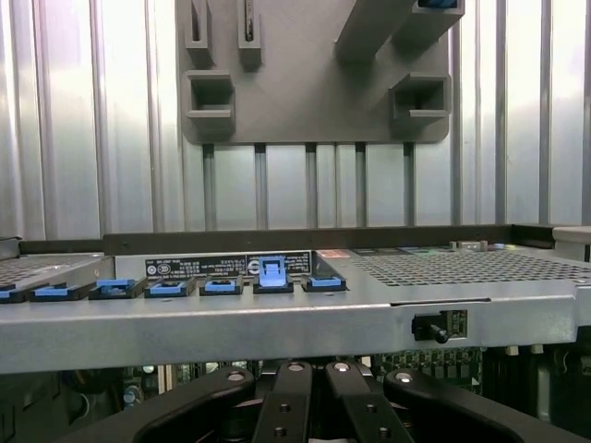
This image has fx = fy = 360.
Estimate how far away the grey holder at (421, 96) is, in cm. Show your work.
Real size ~ 4.6 cm
Edge pixels: (390, 105), (450, 105)
Size in pixels = 450 - 390 = 60 px
Depth = focal length * real size / size in pixels = 360 * 4.6 / 60 = 27.6 cm
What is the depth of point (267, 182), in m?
0.286
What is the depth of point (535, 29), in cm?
30.0
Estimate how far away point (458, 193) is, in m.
0.299
